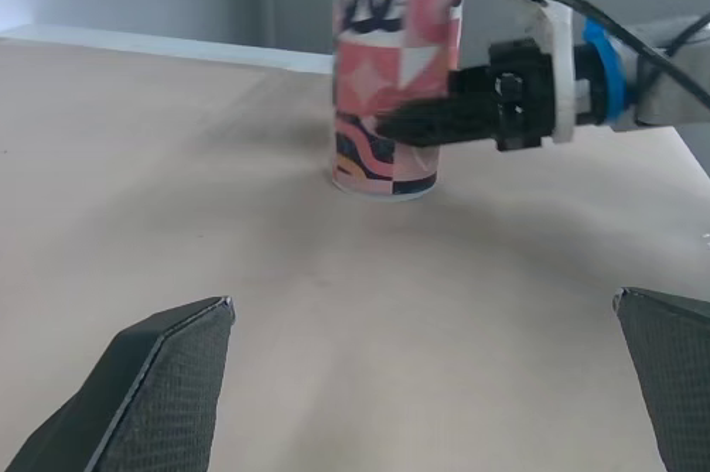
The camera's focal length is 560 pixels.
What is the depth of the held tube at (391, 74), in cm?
32.6
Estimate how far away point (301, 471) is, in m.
0.195
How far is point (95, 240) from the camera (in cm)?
30.1
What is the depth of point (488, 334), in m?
0.261
